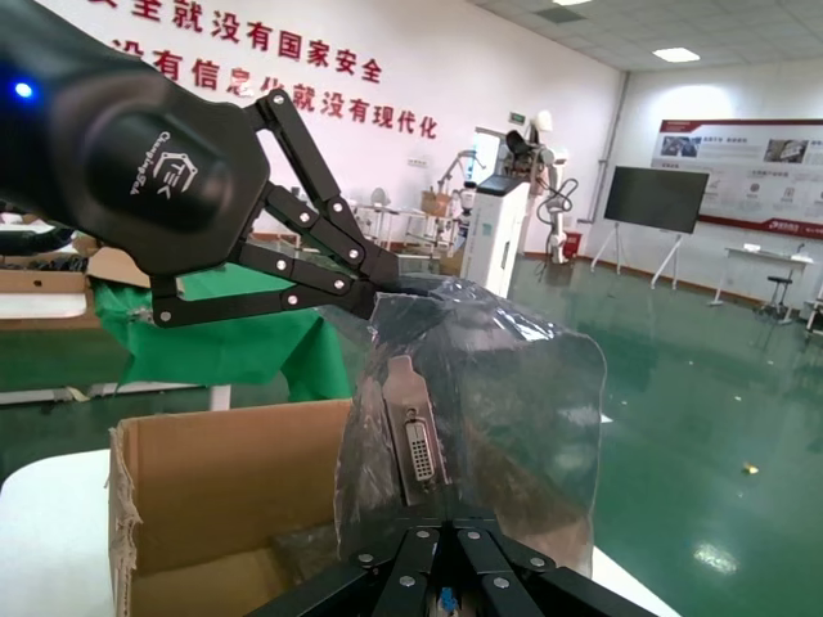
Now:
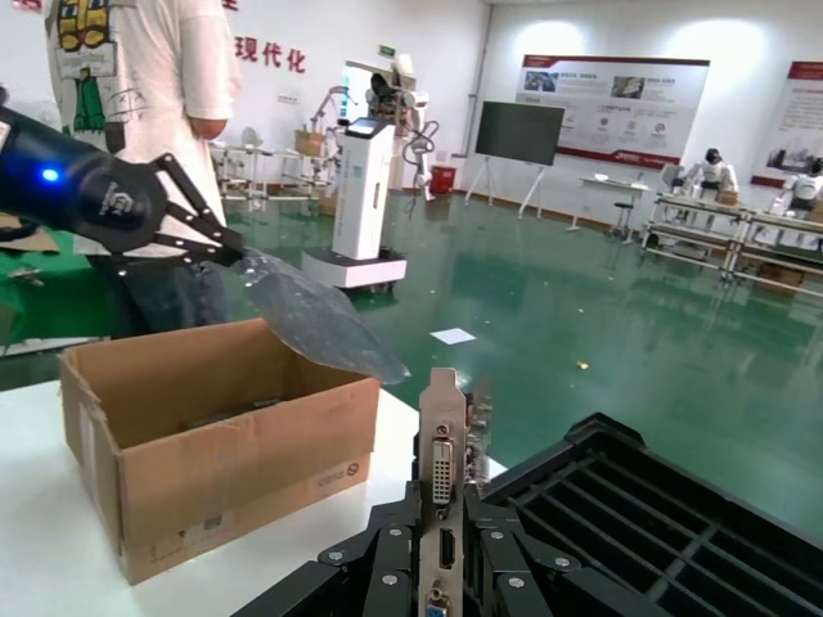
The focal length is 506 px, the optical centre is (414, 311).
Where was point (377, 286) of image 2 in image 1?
[496, 352]
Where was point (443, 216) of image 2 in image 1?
[564, 283]
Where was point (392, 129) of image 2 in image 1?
[527, 186]
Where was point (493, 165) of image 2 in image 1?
[623, 231]
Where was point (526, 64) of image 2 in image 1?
[664, 129]
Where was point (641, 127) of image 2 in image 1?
[801, 194]
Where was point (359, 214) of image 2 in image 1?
[486, 272]
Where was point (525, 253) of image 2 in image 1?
[661, 328]
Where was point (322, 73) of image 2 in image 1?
[452, 139]
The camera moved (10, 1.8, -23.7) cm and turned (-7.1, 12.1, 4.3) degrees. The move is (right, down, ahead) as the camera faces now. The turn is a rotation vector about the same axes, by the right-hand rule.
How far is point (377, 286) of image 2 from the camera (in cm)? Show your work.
In image 1: (496, 352)
Lens distortion: small
Corrected for the turn = (496, 352) rotated by (7.1, -12.1, -4.3) degrees = (389, 287)
Parallax in x = 389 - 377 = 12 px
Pixels from centre = 389 - 414 = -25 px
Depth = (focal length · move right - pixels from centre · move ahead) / parallax = (506 · 10 - (-25) · (-23.7)) / 12 = (5060 - 592.5) / 12 = 4467.5 / 12 = 372.3 cm
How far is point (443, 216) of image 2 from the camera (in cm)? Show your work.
In image 1: (564, 283)
Lens distortion: small
Corrected for the turn = (564, 283) rotated by (7.1, -12.1, -4.3) degrees = (450, 214)
Parallax in x = 450 - 443 = 7 px, too small to triangulate
Estimated depth ≈ 676.4 cm
